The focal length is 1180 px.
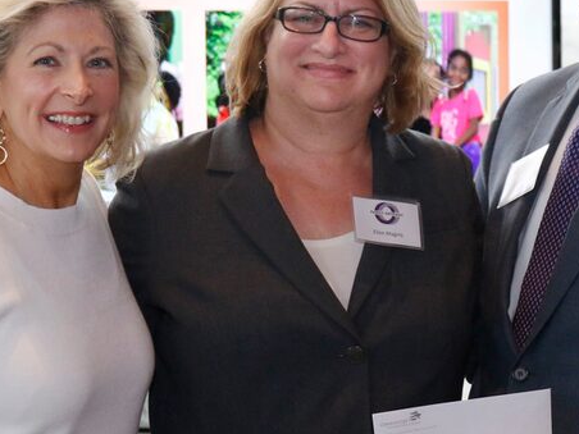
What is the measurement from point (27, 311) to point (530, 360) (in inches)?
36.2

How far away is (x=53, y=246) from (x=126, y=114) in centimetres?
34

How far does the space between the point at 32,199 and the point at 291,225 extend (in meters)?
0.48

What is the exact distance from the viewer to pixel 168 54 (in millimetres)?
3397

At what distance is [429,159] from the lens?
251cm

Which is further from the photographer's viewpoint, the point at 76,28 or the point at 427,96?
the point at 427,96

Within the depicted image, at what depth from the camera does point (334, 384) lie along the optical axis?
220cm

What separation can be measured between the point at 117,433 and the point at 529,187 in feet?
3.08

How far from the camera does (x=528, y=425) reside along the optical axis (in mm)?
2131

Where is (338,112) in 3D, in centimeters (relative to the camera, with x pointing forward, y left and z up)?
(238, -10, 21)

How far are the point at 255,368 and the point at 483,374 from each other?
504mm

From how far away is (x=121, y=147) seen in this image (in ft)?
7.74

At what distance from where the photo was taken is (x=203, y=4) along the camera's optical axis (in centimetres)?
342

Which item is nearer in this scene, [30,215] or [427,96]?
[30,215]

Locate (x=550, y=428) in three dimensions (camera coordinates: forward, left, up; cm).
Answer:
(215, -48, -39)

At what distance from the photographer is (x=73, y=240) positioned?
2200mm

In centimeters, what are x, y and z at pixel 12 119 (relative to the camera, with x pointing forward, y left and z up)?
(213, 49, 17)

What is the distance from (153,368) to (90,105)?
0.51 meters

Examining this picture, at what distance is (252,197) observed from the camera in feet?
7.45

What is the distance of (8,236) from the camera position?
6.79 ft
